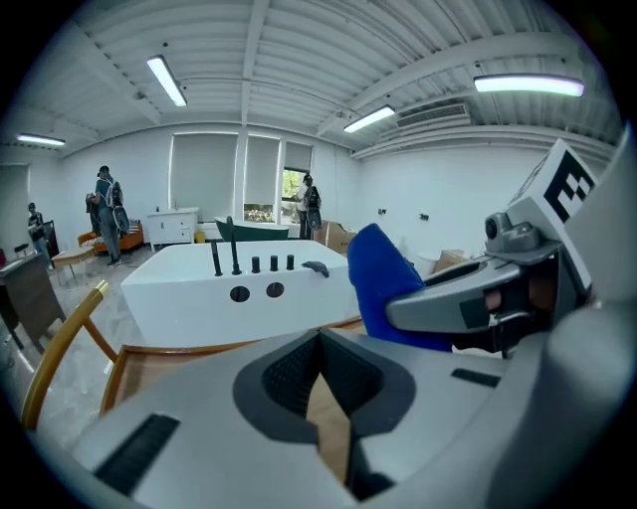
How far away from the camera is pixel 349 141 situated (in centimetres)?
339.9

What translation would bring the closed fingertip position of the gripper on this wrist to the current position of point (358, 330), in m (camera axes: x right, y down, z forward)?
(0.089, 0.124, 0.218)

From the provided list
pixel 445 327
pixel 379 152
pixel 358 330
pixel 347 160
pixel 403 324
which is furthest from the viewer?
pixel 347 160

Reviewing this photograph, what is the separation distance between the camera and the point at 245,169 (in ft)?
9.791

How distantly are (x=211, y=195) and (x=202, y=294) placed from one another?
3212 mm

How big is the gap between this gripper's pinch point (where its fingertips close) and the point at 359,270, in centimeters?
5.2

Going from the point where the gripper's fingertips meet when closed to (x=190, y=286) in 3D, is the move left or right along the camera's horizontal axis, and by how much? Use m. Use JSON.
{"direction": "left", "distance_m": 0.637}

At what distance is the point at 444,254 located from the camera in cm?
169.4

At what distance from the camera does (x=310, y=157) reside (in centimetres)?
348.4

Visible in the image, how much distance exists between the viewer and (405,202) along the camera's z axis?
2.942 m

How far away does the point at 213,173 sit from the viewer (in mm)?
2677

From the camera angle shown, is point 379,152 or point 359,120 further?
point 379,152

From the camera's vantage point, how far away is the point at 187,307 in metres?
0.621

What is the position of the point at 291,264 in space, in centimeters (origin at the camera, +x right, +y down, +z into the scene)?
(-15.3, 5.4, 85.8)

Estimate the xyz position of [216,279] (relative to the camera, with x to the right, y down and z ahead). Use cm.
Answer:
(-50.6, 12.1, 66.6)

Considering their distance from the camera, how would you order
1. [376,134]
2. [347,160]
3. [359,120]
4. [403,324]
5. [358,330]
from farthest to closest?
[347,160] → [376,134] → [359,120] → [358,330] → [403,324]

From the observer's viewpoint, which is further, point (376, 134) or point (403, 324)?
point (376, 134)

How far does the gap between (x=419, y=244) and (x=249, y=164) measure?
4103mm

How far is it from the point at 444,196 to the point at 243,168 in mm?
4180

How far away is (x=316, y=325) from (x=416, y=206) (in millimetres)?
3073

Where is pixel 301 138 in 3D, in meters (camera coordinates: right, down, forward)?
(-0.407, -2.872, 3.128)

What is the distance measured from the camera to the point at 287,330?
0.970 m

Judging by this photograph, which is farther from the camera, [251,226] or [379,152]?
[379,152]

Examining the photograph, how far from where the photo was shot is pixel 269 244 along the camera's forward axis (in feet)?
4.328

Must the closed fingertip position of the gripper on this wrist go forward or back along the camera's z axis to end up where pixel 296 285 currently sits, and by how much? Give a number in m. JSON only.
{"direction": "forward", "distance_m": 0.775}

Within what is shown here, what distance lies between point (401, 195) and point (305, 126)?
2.741 meters

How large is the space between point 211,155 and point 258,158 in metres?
1.058
